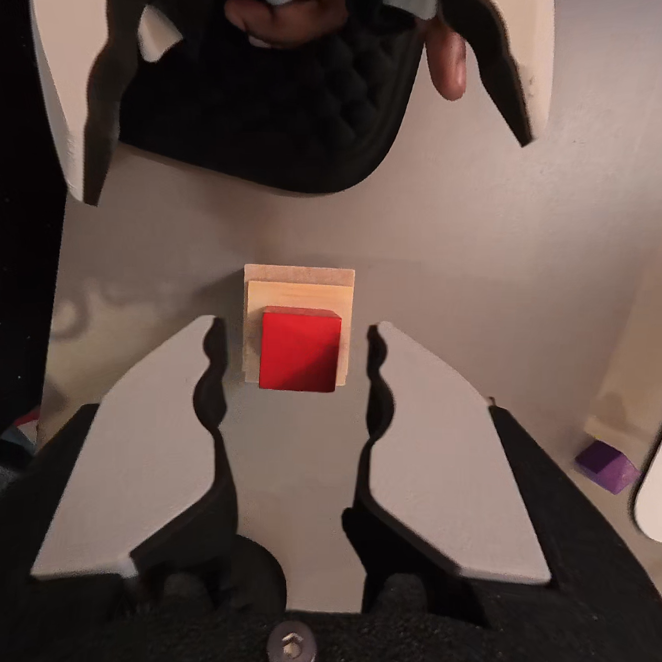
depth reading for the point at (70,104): 0.11 metres
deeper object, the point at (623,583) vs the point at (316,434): The point at (316,434)
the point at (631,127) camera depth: 0.26 metres
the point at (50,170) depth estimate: 0.22 metres
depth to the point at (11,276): 0.23 metres
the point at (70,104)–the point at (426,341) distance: 0.21 metres
